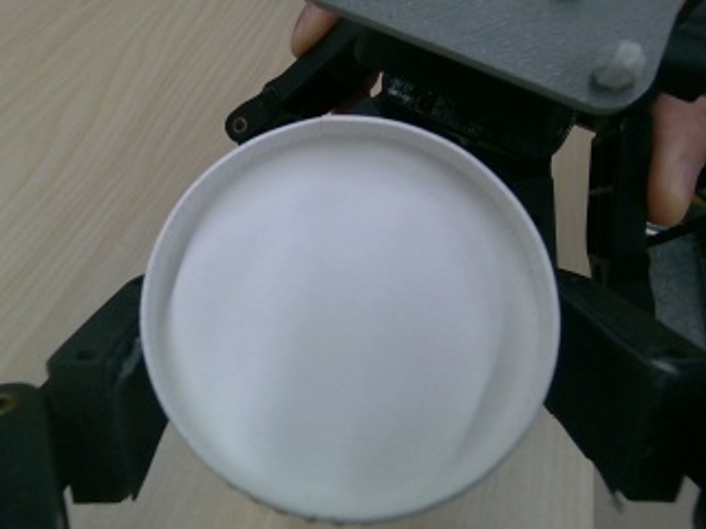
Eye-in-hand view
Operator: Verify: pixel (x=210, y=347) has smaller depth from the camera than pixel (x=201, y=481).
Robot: yep
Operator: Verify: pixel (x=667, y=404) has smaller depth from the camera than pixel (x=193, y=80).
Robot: yep
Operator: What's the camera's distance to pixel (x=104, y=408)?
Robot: 2.6 inches
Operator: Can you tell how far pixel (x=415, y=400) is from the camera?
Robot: 2.8 inches
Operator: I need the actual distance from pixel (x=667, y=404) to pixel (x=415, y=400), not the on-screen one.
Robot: 1.2 inches
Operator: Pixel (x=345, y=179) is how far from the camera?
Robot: 3.0 inches
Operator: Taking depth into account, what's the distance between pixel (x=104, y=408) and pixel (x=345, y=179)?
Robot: 1.9 inches
